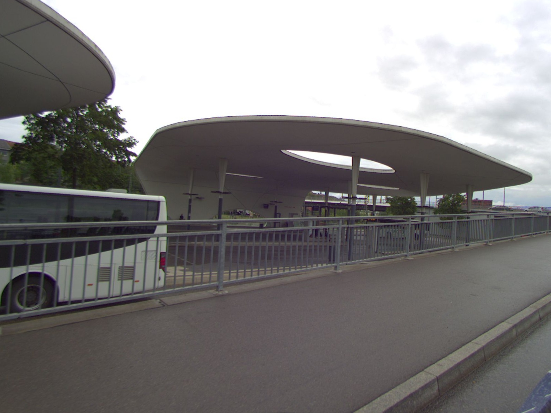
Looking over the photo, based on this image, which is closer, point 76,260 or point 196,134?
point 76,260

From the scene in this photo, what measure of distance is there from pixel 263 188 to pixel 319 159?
2435cm

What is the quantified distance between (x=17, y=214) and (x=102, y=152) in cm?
1577

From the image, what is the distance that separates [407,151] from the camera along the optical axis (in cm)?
2129

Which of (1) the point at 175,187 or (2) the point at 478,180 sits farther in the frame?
(1) the point at 175,187

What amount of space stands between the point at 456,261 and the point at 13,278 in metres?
10.8

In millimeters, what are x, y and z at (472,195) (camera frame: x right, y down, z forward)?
(19881, -1042, 33962)

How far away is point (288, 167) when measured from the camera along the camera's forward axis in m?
32.3

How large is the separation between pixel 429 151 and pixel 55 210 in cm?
2028

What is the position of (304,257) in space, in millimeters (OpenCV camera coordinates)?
(1862, 3175, 21998)

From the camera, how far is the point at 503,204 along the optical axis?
65950 mm

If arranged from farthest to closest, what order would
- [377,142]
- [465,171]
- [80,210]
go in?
[465,171] > [377,142] > [80,210]

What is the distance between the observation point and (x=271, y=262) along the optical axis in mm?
18728

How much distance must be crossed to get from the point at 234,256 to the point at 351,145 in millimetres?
9598

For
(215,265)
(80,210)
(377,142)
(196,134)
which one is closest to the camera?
(80,210)

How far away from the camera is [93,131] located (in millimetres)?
21296

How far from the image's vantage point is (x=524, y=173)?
29.8 meters

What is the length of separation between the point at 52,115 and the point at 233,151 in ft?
35.8

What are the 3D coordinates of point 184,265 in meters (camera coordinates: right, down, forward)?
(-4.45, 2.77, 16.89)

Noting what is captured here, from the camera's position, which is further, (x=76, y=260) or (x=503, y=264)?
(x=76, y=260)

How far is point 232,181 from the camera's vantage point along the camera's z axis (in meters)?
51.4

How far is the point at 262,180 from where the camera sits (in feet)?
166

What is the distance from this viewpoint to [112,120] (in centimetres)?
2085
